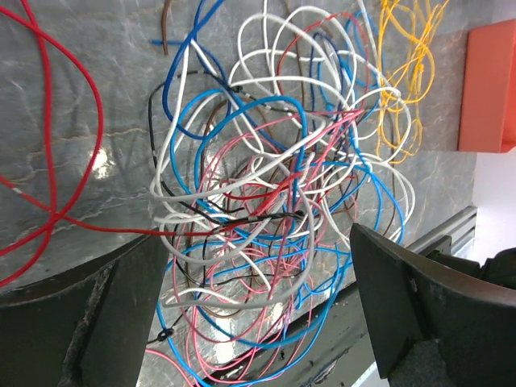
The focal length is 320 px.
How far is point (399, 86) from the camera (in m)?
0.345
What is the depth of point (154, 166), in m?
0.163
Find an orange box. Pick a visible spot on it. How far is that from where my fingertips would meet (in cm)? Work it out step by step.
Where the fingertips would meet: at (259, 234), depth ≈ 14.9 cm
Orange box: at (488, 114), depth ≈ 49.1 cm
Forward = object depth − fingertip depth = 49.1 − 14.9 = 34.2 cm
Right of the fingertips ≈ 35.7 cm
Down from the fingertips ≈ -14.4 cm
Total distance = √(forward² + right² + down²) = √(34.2² + 35.7² + (-14.4)²) = 51.5 cm
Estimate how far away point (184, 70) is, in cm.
16.1
